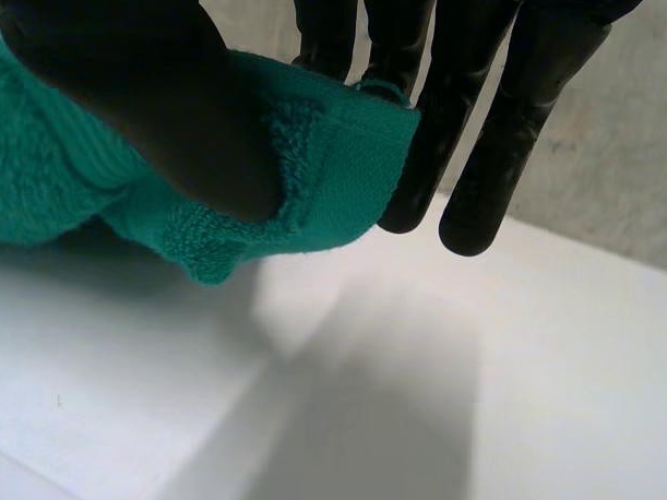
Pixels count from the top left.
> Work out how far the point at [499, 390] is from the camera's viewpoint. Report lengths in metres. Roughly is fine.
0.23 metres
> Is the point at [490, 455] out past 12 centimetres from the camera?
yes
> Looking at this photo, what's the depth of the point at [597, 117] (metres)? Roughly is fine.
0.51 metres
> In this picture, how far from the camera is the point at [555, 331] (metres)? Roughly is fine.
0.30 metres
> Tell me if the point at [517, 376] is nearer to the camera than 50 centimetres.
yes
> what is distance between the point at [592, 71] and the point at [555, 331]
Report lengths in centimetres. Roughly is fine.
36 centimetres
